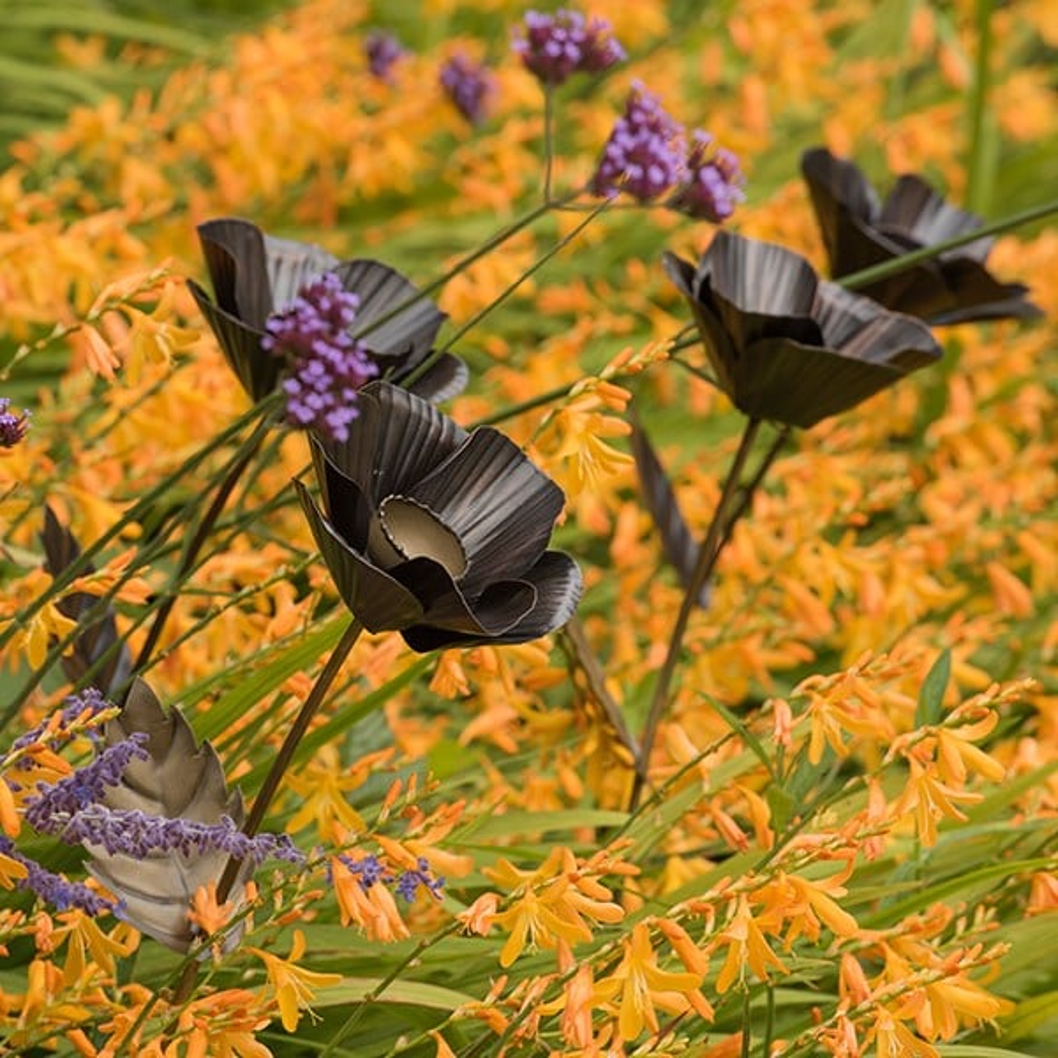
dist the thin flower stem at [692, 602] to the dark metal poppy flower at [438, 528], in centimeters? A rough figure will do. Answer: About 25 centimeters apart.
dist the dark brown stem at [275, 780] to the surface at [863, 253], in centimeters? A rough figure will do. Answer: About 49 centimeters apart.
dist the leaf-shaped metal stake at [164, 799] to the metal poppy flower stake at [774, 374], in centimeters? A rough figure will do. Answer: About 32 centimeters apart.
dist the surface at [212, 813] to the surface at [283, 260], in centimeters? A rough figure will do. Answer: About 30 centimeters apart.
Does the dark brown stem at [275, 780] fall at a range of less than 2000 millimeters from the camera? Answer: Yes
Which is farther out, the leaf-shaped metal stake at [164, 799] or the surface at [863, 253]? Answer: The surface at [863, 253].
